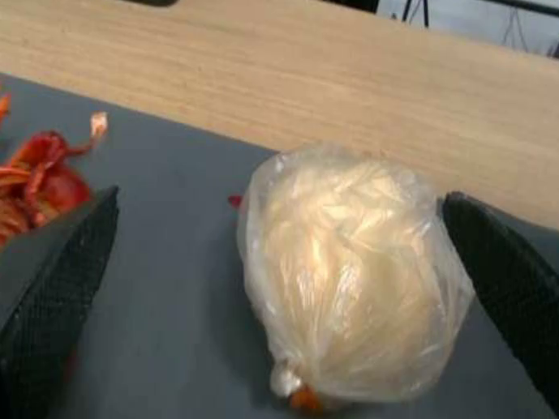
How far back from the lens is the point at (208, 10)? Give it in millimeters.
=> Its depth is about 365 millimeters.
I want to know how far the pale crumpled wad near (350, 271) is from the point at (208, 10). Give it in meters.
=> approx 0.288 meters
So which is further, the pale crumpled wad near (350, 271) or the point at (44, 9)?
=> I'd go with the point at (44, 9).
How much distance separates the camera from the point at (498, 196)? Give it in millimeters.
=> Estimated at 259 millimeters.
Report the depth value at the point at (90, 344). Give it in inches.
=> The camera is 6.1 inches from the point at (90, 344).
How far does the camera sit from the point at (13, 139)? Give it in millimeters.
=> 209 millimeters.
